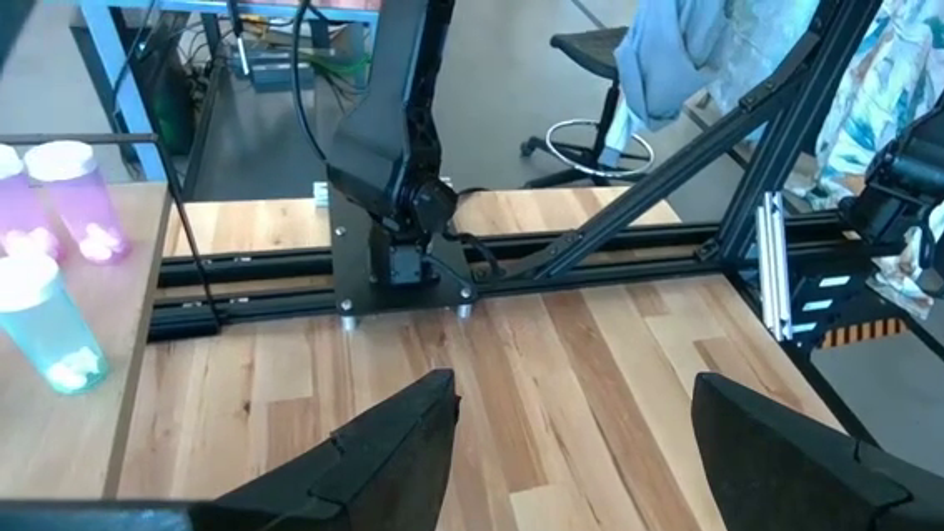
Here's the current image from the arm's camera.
Lining my fingers up with the green bottle at (47, 325) takes a sideways move of 0.210 metres left.
